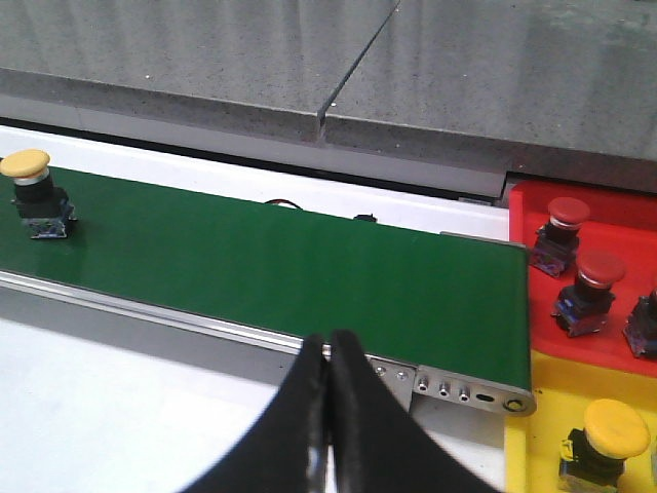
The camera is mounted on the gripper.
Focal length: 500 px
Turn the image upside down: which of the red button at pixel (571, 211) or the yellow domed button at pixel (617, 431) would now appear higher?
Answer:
The yellow domed button.
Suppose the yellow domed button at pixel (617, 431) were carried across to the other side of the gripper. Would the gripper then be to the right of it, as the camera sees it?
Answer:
Yes.
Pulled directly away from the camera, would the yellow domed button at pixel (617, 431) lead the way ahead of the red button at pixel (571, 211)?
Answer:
No.
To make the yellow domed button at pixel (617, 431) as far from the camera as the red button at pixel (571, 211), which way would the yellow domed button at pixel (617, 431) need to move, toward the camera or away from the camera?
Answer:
Away from the camera.
